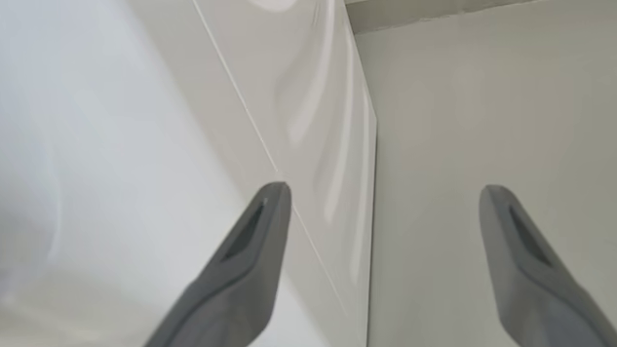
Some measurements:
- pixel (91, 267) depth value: 32.8 centimeters.
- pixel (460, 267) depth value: 51.9 centimeters.
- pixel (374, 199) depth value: 63.2 centimeters.
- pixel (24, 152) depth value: 28.6 centimeters.
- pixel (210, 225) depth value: 28.4 centimeters.
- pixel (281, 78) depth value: 34.9 centimeters.
